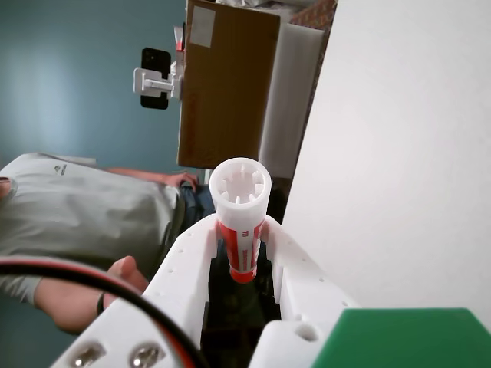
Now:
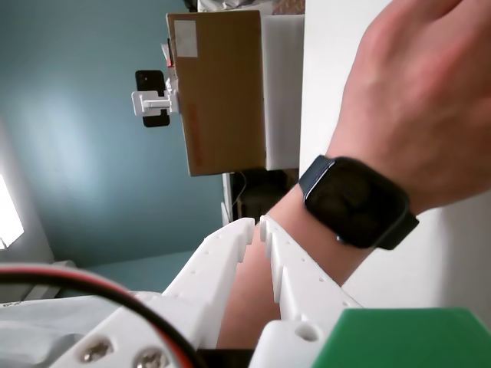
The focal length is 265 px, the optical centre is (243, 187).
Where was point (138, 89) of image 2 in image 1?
[142, 66]
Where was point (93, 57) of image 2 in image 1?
[97, 23]
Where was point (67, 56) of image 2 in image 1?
[70, 15]
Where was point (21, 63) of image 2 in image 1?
[21, 12]
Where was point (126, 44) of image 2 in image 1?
[134, 17]
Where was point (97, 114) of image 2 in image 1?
[88, 81]
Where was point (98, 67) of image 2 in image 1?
[100, 33]
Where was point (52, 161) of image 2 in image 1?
[31, 119]
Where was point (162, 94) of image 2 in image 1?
[165, 77]
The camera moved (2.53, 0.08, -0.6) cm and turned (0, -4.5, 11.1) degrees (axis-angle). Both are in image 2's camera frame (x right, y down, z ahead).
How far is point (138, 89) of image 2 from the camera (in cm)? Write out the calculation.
Same point in image 1: (142, 66)
Lens distortion: small
Corrected for the turn = (142, 66) rotated by (0, 4.5, -11.1) degrees = (145, 89)
Shift in x = 145 − 138 = 7 px, too small to triangulate
Depth ≈ 100.4 cm
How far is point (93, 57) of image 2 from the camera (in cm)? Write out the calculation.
Same point in image 1: (97, 23)
Lens distortion: small
Corrected for the turn = (97, 23) rotated by (0, 4.5, -11.1) degrees = (96, 58)
Shift in x = 96 − 93 = 3 px, too small to triangulate
Depth ≈ 303.9 cm
